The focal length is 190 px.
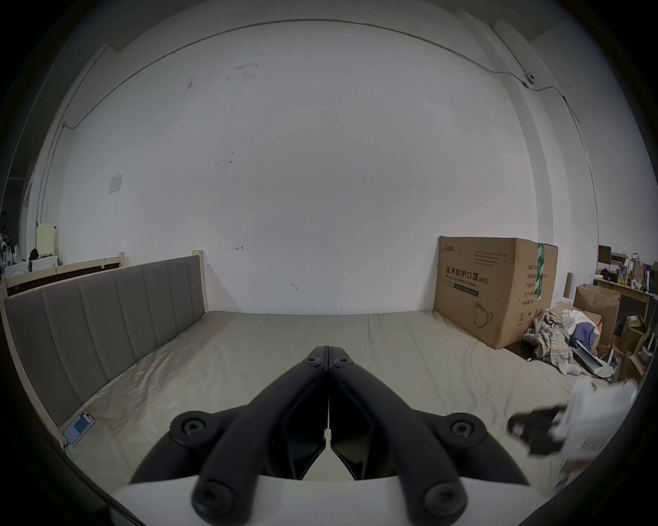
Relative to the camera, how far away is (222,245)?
105.8 cm

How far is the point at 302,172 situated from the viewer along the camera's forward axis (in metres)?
1.03

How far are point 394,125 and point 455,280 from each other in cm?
104.7

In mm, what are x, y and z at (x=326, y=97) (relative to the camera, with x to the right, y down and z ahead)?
(-19, -1092, 970)

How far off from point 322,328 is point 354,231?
562 millimetres

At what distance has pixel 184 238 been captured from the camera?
1033 mm

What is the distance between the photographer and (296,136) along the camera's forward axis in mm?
1001

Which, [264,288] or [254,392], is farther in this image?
[264,288]

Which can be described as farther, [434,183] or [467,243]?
[434,183]

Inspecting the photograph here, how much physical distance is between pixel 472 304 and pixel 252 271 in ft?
4.04

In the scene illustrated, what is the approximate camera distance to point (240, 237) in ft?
3.48

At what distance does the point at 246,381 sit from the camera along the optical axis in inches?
19.64

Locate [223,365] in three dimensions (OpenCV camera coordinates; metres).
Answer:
(-0.374, 0.360, 0.556)

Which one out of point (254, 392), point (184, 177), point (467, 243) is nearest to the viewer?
point (254, 392)

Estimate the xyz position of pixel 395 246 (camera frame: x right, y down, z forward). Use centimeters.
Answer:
(39.3, -10.3, 112.0)

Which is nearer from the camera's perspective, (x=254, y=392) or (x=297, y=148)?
(x=254, y=392)

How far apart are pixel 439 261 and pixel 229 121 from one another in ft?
5.52

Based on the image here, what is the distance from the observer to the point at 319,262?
1.10 metres

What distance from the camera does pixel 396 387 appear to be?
490 millimetres

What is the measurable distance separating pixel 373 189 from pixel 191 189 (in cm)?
115.2

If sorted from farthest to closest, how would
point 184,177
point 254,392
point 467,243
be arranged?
point 184,177 → point 467,243 → point 254,392

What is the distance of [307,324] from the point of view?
97.4 cm
